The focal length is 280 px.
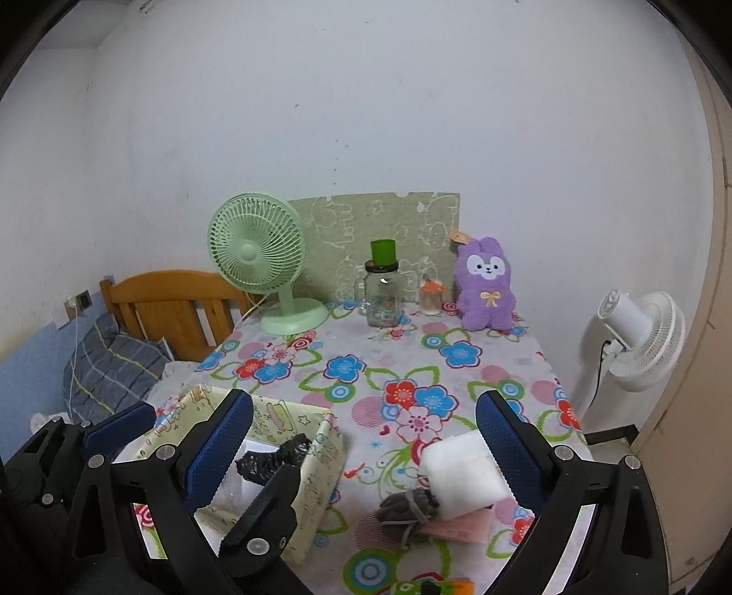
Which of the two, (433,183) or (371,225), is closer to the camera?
(433,183)

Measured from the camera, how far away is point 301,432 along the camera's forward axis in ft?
0.978

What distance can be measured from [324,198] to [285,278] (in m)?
0.248

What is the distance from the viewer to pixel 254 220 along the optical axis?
18.74 inches

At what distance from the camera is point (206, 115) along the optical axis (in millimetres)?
576

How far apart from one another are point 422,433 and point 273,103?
796 millimetres

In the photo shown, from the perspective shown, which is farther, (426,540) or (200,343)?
(200,343)

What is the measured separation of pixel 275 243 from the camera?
49.9 cm

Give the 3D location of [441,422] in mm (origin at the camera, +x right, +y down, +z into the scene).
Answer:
(110, 153, 367)

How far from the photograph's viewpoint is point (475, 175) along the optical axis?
569 mm

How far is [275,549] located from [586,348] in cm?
97.5

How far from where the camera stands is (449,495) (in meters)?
0.228

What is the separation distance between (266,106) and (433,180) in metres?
0.477

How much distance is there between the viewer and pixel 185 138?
0.616 m

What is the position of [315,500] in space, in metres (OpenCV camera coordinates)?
(-0.046, 0.177, 0.222)

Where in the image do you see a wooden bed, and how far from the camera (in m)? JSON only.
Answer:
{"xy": [179, 307], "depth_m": 0.860}

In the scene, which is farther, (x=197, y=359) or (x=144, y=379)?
(x=197, y=359)

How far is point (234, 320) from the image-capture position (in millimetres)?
871
